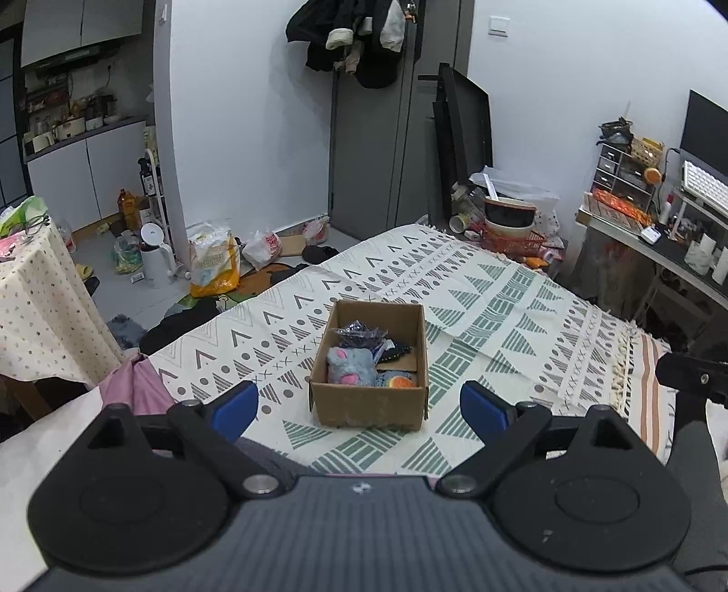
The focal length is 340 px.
How far from pixel (156, 395) is pixel (514, 220) (metres)? A rough figure will do.

Around 0.93 m

is pixel (156, 395) nearer to camera compared to pixel (91, 222)
True or false?

True

Work out how far pixel (387, 109) is from the camera's viewpoint. Use metres. A rough figure will do.

Around 1.41 m

I'd like the distance from the camera to pixel (559, 242). Use metres. A rough figure will do.

Around 1.06 m

Estimate how far from the lens pixel (514, 220) is. Use metres. A rough figure will do.

Around 0.84 m

Can you tell if pixel (139, 291) is closer to the camera than pixel (566, 282)? True or false?

False

Pixel (566, 282) from pixel (559, 242), distance (metres)? A rough figure will do.

Around 0.19 m

